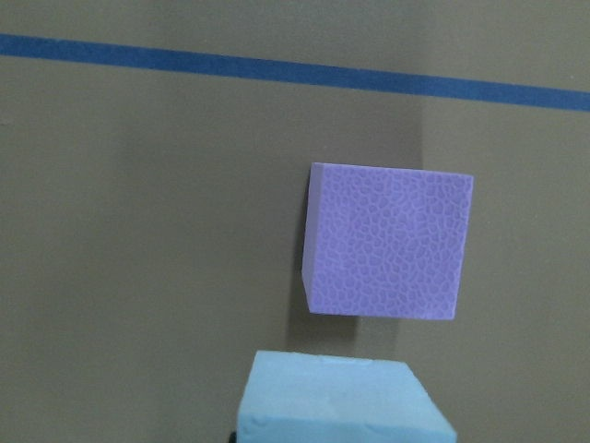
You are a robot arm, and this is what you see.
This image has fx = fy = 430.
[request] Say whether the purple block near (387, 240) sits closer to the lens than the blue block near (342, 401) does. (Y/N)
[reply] N.
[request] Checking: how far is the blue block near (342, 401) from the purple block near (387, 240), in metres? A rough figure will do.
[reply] 0.07 m.
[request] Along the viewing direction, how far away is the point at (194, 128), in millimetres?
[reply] 218 mm.
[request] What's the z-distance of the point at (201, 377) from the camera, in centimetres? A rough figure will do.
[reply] 24 cm.
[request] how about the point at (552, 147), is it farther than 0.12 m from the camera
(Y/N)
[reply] Y.
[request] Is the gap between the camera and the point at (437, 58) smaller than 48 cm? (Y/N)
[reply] Y.
